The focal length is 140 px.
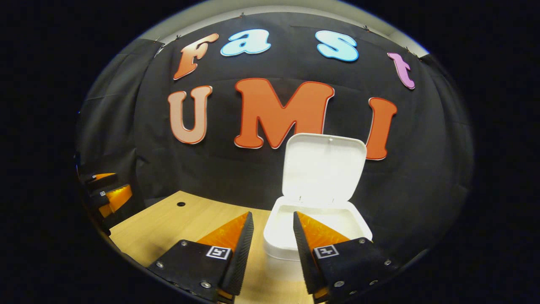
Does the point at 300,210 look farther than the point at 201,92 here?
No

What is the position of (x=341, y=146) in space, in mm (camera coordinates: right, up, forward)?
(155, 24, 267)

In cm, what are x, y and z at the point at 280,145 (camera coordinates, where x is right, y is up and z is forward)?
(3.4, 4.4, 48.6)

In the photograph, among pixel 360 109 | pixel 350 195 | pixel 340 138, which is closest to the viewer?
pixel 340 138

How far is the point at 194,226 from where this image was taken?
42.3 cm

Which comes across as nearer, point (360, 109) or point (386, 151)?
point (360, 109)

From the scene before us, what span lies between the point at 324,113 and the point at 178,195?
862mm

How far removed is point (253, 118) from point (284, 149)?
17.2 cm

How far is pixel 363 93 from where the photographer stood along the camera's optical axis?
363 millimetres

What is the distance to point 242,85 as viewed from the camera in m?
0.416

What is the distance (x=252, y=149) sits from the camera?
1.669 ft

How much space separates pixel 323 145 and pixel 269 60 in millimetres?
399

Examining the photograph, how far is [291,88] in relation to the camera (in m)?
0.402

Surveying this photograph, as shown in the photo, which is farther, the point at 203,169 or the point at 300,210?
the point at 203,169

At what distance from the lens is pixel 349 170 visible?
27.8 cm

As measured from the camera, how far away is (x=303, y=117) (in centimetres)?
43.3

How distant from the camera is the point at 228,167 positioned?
561mm

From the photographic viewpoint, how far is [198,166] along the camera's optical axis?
587 mm

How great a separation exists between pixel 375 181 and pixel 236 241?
662 millimetres

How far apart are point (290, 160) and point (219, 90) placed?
409mm

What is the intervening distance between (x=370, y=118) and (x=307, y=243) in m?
0.532

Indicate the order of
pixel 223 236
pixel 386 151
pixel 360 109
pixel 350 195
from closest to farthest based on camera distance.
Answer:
1. pixel 223 236
2. pixel 350 195
3. pixel 360 109
4. pixel 386 151

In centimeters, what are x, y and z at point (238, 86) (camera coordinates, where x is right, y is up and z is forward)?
(-12.0, 28.9, 42.0)
